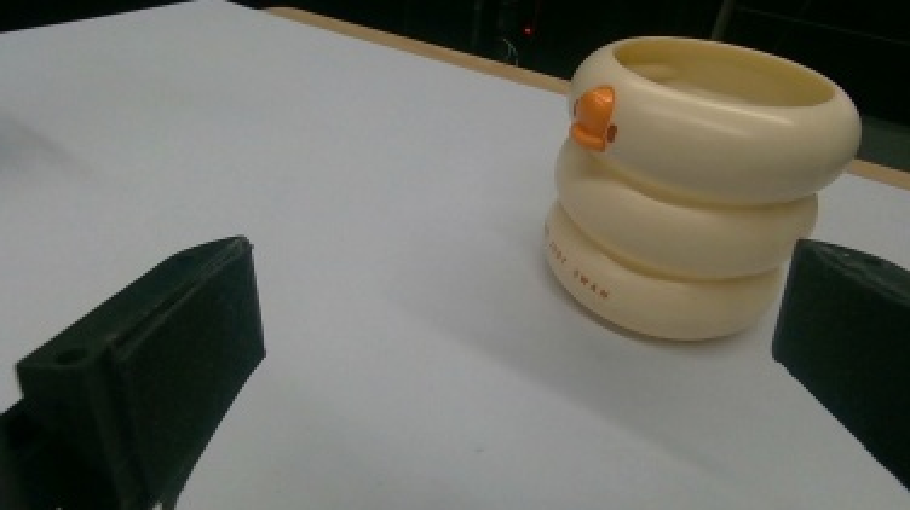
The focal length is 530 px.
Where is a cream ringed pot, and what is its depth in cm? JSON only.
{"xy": [700, 180], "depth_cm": 16.9}
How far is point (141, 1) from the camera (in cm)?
119.6
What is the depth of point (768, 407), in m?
0.192
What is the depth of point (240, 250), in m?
0.082
